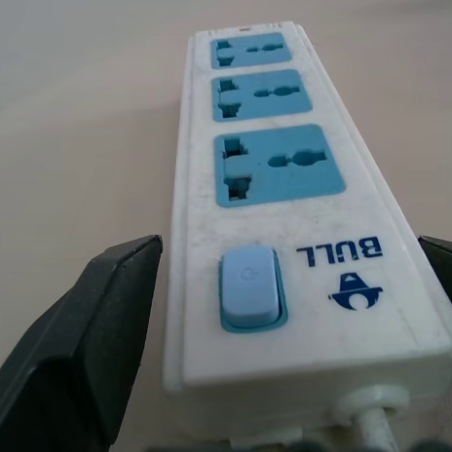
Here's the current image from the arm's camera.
* **the light blue switch est. width:** 11 mm.
